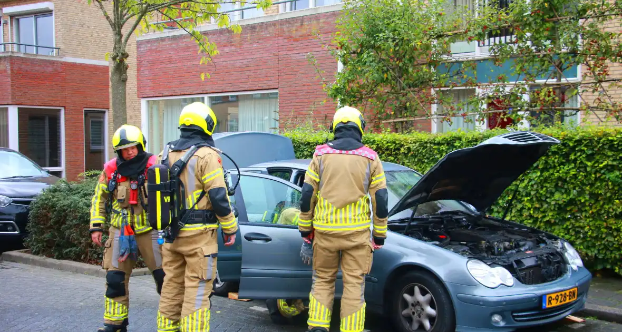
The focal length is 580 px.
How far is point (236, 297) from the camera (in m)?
6.754
